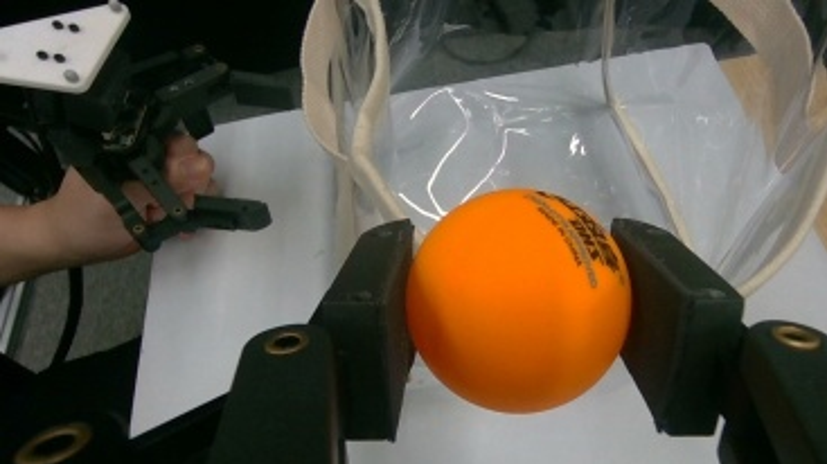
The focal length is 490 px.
### i need the depth for the orange ball
(Unit: centimeters) Leave out the unit.
8.2

### Judging by the image, how wide do you think the orange ball is in centimeters? Leave out the unit.
4.1

